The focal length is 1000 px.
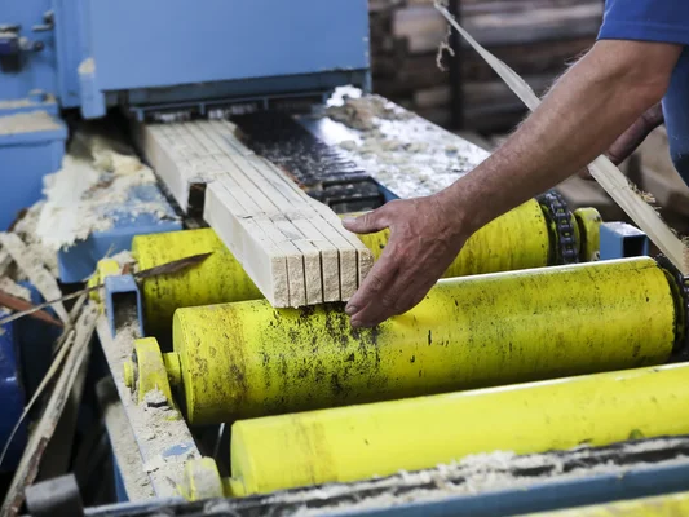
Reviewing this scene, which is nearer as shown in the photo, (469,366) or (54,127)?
(469,366)

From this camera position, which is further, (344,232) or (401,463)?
(344,232)

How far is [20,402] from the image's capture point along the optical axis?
327 centimetres

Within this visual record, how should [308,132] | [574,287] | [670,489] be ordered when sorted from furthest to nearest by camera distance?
[308,132]
[574,287]
[670,489]

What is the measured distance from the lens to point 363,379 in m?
2.38

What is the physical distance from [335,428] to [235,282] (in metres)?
1.16

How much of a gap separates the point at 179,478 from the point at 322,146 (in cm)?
204

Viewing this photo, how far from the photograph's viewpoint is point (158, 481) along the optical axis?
2011mm

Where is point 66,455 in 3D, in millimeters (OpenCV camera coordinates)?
(-970, 688, 3491)

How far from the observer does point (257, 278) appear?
8.21 ft

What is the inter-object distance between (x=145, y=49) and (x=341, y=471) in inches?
98.3

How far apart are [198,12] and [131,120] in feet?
2.62

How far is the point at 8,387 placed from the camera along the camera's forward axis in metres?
3.25

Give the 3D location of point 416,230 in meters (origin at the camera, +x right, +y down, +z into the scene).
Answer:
(0.15, -0.06, 2.12)

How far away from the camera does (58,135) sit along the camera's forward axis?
13.2 ft

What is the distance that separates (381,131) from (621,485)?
2.57 metres

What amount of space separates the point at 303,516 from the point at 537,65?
6.60 m

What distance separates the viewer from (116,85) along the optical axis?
153 inches

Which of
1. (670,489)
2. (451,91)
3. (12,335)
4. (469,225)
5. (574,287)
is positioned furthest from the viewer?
(451,91)

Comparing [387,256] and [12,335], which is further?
[12,335]

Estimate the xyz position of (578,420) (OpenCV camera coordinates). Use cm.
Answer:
(44, 30, 187)

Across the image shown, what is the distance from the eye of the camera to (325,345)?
2.35 m

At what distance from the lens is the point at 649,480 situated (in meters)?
1.72
